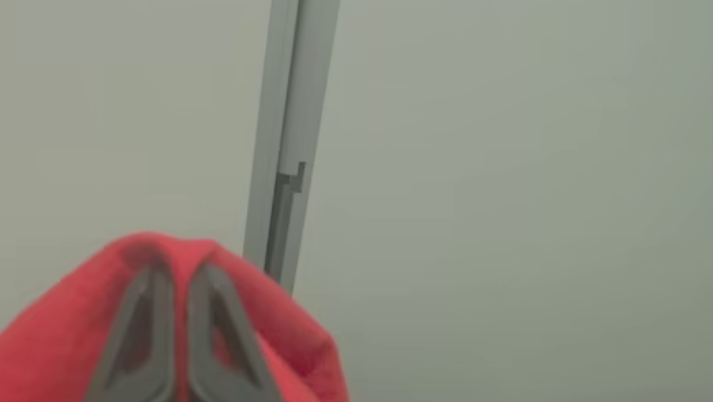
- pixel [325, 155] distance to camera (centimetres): 74
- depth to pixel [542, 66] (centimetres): 84
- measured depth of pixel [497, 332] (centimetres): 95
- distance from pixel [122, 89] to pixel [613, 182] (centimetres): 64
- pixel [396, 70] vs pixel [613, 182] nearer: pixel [396, 70]
